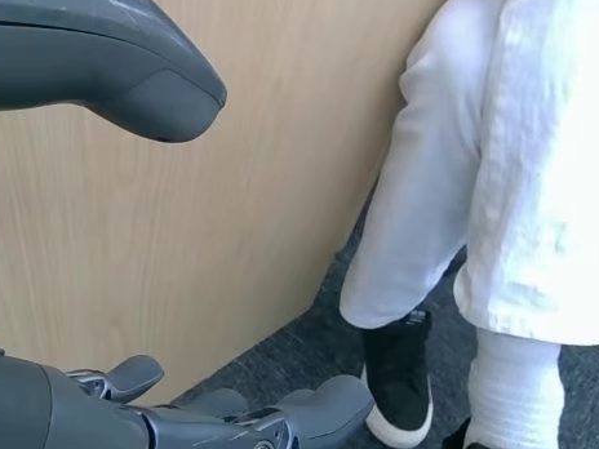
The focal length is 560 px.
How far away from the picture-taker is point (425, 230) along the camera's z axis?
28.61 inches

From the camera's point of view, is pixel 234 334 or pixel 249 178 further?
pixel 234 334

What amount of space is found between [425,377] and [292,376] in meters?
0.218

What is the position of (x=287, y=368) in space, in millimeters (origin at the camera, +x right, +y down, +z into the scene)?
(-23, 244, 938)

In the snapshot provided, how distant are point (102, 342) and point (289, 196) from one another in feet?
0.878

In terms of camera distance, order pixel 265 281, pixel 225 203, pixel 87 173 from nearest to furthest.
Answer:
pixel 87 173 < pixel 225 203 < pixel 265 281

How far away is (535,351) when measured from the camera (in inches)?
20.62

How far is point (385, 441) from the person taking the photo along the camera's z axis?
89.3 centimetres

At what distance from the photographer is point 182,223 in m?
0.510

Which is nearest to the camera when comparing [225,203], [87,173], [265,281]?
[87,173]

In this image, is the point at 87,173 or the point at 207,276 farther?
the point at 207,276

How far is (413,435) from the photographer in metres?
0.892

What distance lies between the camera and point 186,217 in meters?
0.506

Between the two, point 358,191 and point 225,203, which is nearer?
point 225,203

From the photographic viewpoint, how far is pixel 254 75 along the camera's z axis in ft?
1.479

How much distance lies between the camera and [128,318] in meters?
0.540

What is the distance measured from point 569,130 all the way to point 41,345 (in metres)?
0.479

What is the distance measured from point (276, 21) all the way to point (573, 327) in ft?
1.183

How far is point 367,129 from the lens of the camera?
27.61 inches

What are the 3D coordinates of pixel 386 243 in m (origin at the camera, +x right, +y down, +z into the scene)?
(0.112, 0.026, 0.759)

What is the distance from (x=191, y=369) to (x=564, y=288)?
49.5cm

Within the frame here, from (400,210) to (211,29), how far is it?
15.84 inches

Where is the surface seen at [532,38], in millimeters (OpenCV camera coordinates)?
(190, -154, 498)
